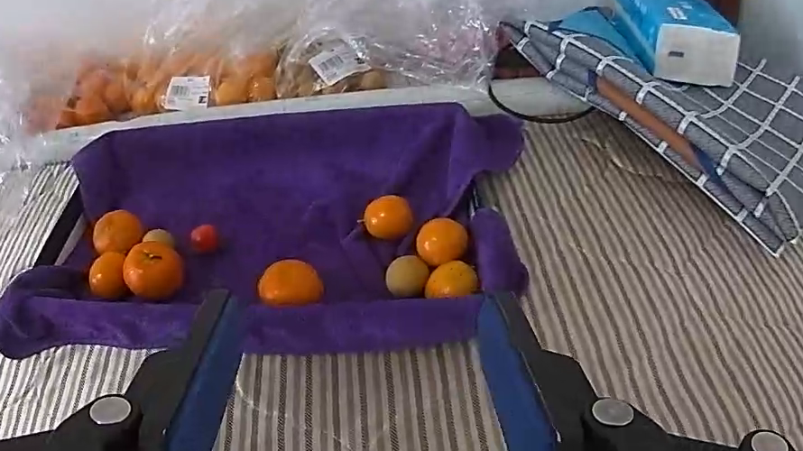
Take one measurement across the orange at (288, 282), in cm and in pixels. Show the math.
True size ≈ 3.9 cm
Endpoints: (258, 284), (321, 280)
Apparent size = √((321 - 258)² + (284 - 280)²) = 63 px
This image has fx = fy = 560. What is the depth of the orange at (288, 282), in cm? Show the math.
Distance = focal length · true size / apparent size = 560 · 3.9 / 63 = 34.7 cm
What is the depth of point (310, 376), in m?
0.317
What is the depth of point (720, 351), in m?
0.281
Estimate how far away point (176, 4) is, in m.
0.572
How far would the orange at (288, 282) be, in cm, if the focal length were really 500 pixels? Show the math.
Distance = focal length · true size / apparent size = 500 · 3.9 / 63 = 31.0 cm
